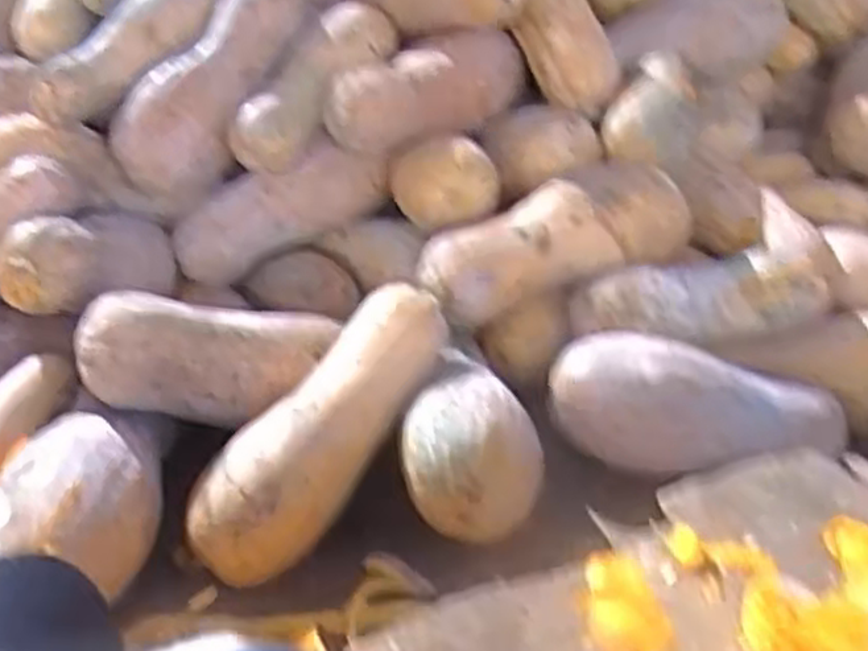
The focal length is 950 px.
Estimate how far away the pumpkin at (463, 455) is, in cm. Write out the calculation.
Edges: (472, 371), (472, 543)
Real size ≈ 20.3 cm
Size in the image = 543 - 371 = 172 px
Depth = focal length * real size / size in the image = 950 * 20.3 / 172 = 112.1 cm
